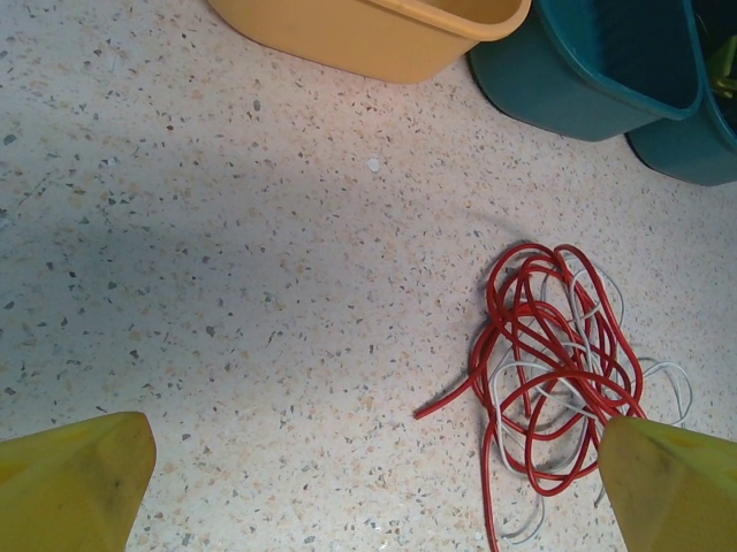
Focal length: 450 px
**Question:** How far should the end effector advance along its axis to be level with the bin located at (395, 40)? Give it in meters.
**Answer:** About 0.158 meters.

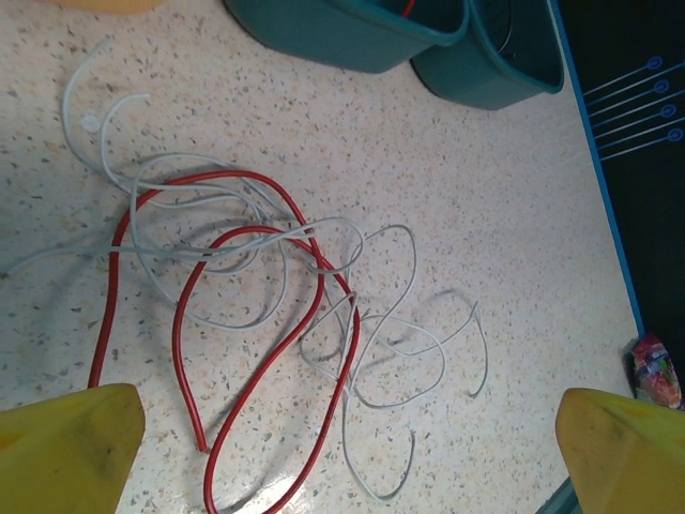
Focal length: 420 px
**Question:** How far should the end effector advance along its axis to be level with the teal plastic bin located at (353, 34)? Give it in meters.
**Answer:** About 0.186 meters.

